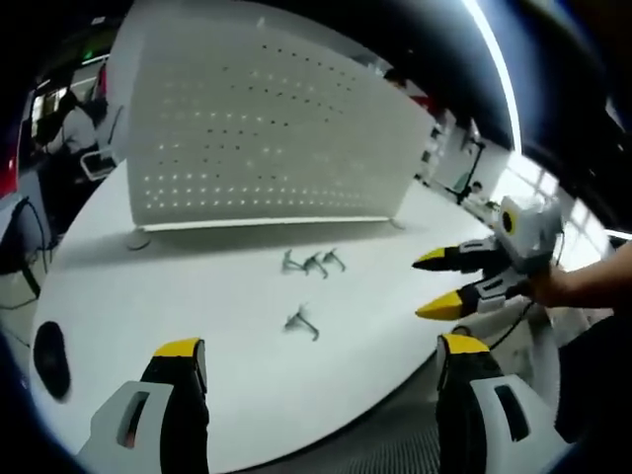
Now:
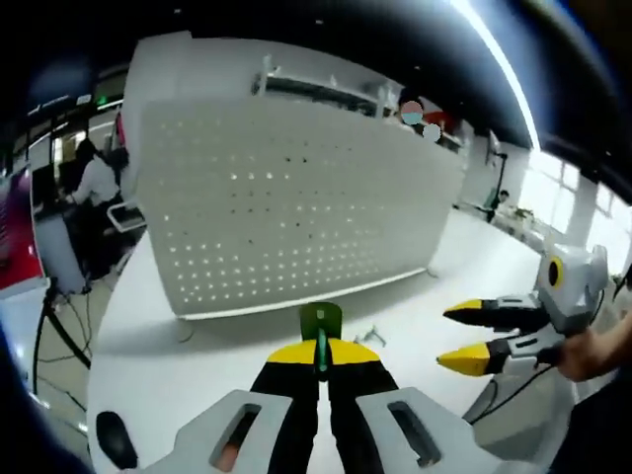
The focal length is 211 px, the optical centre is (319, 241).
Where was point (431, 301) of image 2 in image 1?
[393, 244]
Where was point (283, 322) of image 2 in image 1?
[243, 237]
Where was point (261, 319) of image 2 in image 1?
[220, 233]
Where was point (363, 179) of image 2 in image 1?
[337, 108]
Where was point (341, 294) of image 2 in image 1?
[304, 222]
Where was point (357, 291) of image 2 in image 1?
[320, 223]
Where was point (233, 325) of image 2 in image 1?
[192, 236]
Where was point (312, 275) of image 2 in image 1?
[277, 193]
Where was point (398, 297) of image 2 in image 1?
[360, 234]
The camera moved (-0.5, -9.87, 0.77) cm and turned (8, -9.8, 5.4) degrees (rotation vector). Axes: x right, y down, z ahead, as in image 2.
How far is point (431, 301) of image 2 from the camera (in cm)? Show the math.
Match in image 1: (393, 244)
Lens distortion: too large to triangulate
Estimated depth ≈ 47.4 cm
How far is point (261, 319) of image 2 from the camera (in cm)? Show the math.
Match in image 1: (220, 233)
Lens distortion: too large to triangulate
Estimated depth ≈ 37.5 cm
